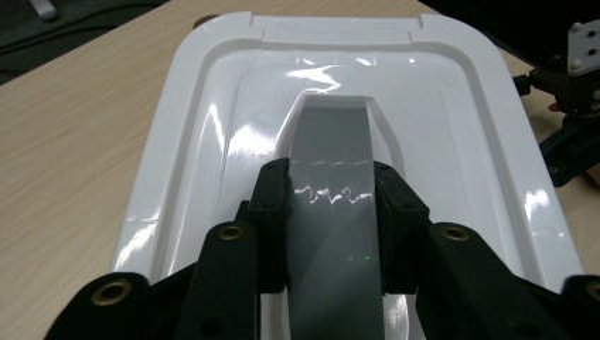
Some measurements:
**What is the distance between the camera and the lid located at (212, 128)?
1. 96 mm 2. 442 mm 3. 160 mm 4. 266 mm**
3. 160 mm

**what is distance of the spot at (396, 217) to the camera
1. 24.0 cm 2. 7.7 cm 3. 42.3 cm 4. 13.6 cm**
2. 7.7 cm

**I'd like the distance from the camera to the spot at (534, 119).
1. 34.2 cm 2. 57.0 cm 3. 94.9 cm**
1. 34.2 cm

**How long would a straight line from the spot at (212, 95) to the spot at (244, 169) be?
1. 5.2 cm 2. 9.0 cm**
1. 5.2 cm

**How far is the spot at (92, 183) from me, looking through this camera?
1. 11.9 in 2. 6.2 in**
1. 11.9 in

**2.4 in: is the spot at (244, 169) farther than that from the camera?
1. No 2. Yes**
2. Yes

